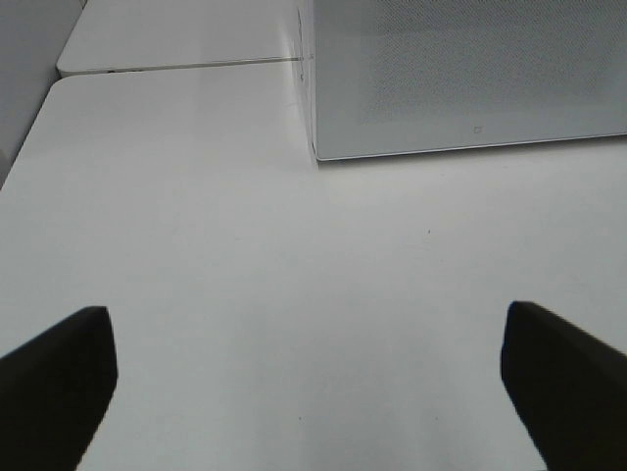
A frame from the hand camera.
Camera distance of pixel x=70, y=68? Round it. Around 27 inches.
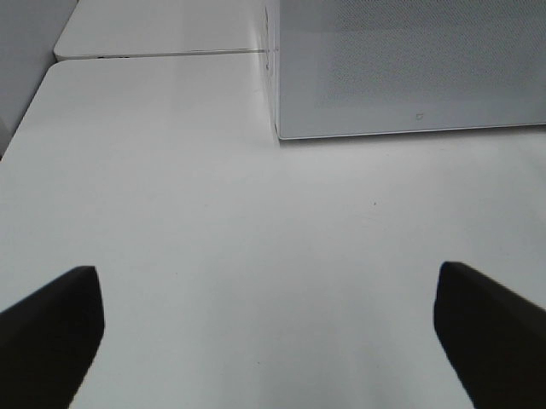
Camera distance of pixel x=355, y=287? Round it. Around 16 inches.
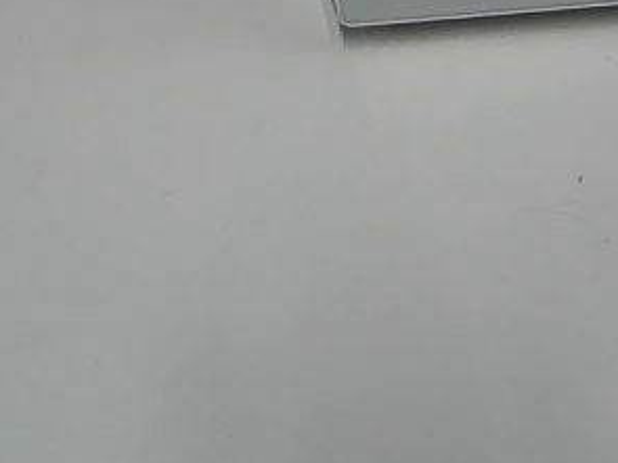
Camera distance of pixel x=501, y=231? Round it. Around 18 inches.
